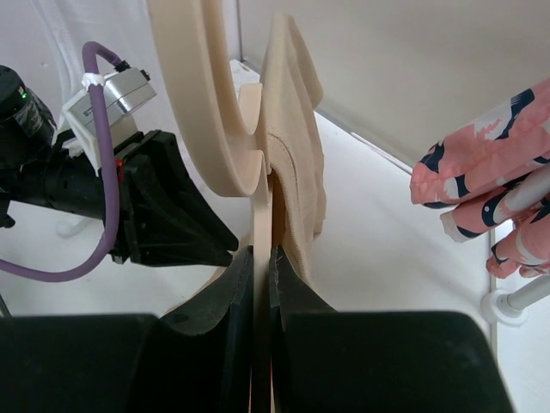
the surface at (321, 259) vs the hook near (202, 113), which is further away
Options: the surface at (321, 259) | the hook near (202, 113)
the surface at (321, 259)
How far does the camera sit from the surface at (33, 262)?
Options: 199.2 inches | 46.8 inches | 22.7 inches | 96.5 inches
22.7 inches
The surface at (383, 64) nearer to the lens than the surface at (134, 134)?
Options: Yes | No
No
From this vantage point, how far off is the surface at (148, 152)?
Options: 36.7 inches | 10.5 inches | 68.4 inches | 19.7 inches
10.5 inches
